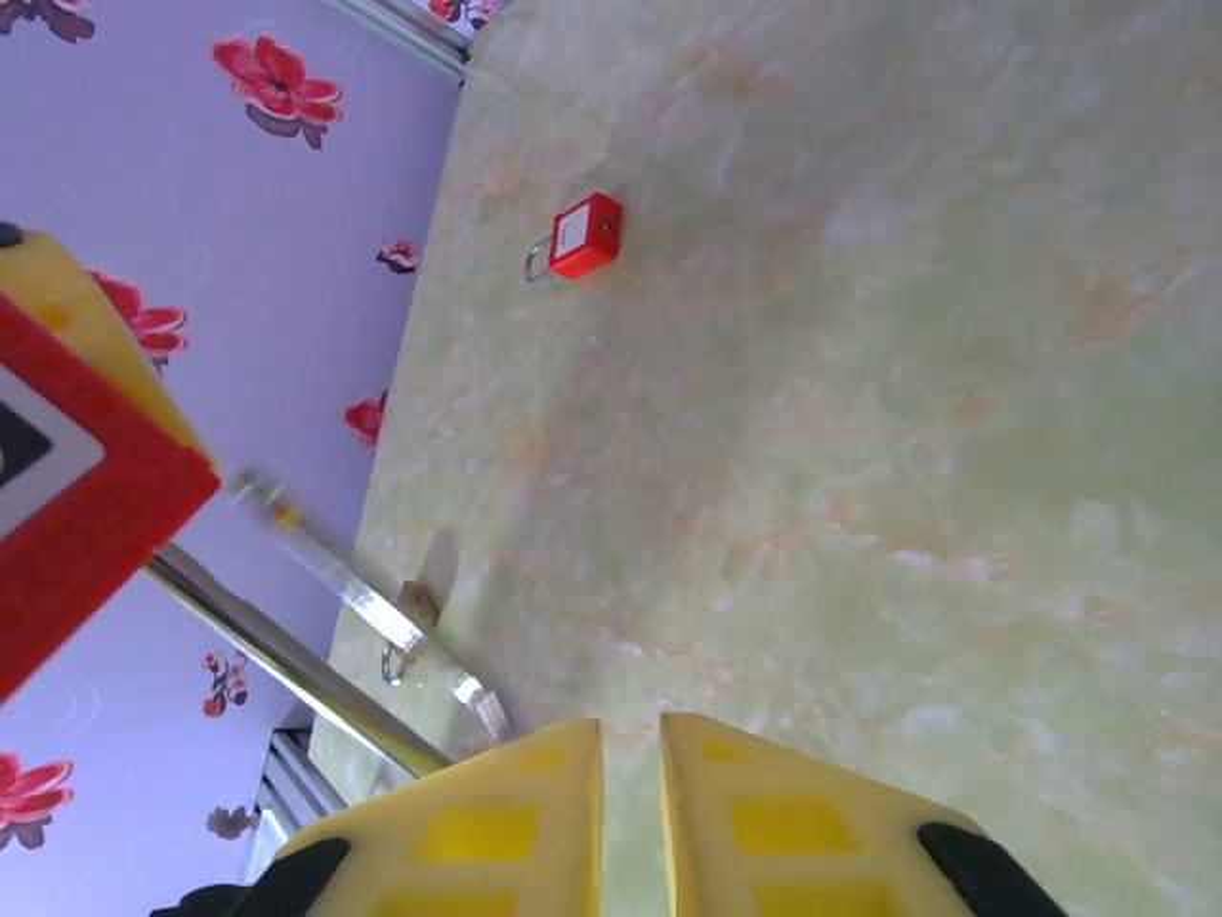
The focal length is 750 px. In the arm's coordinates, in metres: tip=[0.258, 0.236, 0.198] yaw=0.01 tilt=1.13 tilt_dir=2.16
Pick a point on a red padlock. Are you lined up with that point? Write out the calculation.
Red padlock: at (583, 243)
Where the gripper would land if it went straight down: (1141, 763)
Gap right in the image ≈ -0.204 m
Gap up in the image ≈ 0.298 m
Image right, in the arm's axes = (cos(yaw), sin(yaw)) = (cos(0.01), sin(0.01)) = (1.000, 0.010)
Image up, in the arm's axes = (-sin(yaw), cos(yaw)) = (-0.010, 1.000)
Move = gap right × image right + gap up × image up = -0.204 × (1.000, 0.010) + 0.298 × (-0.010, 1.000) = (-0.207, 0.296) m
Target = tip + move = (0.258, 0.236) + (-0.207, 0.296) = (0.051, 0.532) m
Distance to move = √((-0.207)² + 0.296²) = 0.361 m
Lined up (within 0.02 m)? 0.361 ≥ 0.02, so no
